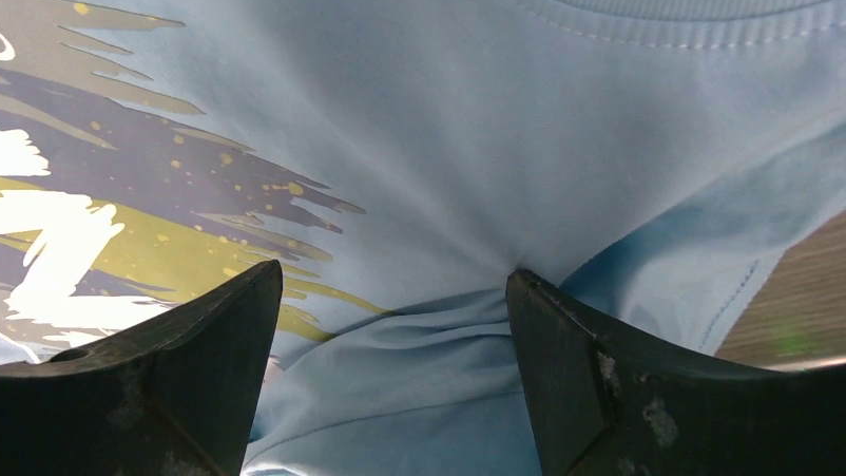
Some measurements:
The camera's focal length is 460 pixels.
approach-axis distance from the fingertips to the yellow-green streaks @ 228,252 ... 0.6 inches
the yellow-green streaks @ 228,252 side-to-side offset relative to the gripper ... 2.4 inches to the left
